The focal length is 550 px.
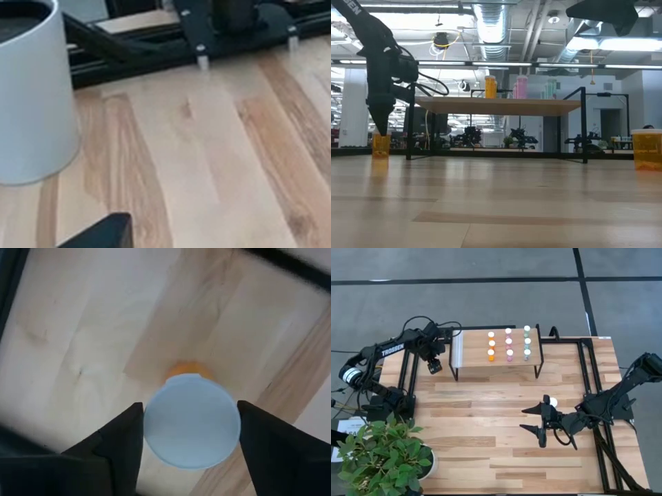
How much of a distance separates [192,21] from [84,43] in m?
0.142

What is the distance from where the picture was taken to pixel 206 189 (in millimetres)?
461

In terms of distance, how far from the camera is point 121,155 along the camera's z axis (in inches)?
20.78

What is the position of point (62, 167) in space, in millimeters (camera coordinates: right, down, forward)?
(-96, 41, 524)

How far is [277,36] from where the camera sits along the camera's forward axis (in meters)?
0.619

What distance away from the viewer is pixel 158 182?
0.483m

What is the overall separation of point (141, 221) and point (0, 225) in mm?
125

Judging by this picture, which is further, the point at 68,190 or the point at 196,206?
the point at 68,190

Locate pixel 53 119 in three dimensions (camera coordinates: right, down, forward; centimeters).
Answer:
(-9.9, -0.3, 49.8)

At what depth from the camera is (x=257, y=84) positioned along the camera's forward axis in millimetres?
591

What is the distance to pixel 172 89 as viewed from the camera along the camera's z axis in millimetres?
615

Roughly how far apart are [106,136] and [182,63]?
0.148 m

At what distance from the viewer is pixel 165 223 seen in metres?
0.438

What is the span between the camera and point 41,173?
20.30 inches

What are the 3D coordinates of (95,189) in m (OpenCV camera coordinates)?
(-0.060, 0.058, 0.491)

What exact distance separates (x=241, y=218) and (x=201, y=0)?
38.6cm

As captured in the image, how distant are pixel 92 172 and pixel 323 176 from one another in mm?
210

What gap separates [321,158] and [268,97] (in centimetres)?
11.8

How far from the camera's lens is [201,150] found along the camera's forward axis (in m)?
0.511
